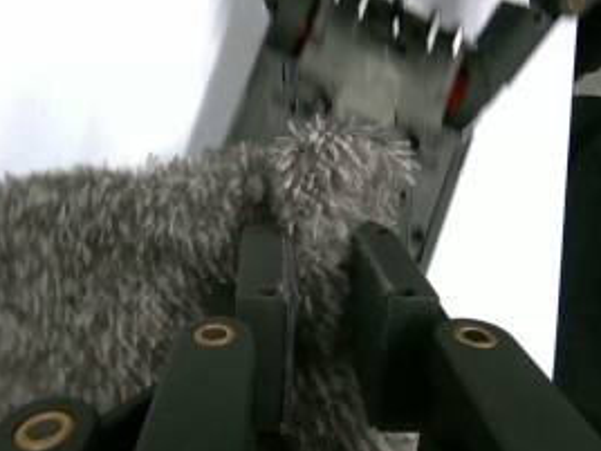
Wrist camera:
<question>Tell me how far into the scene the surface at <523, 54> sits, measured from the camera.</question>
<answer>6 inches.</answer>
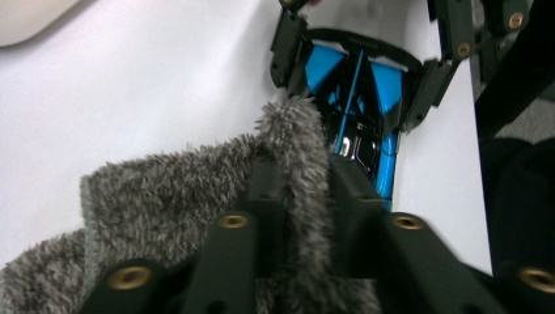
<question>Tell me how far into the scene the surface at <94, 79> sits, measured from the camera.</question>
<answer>7 inches.</answer>
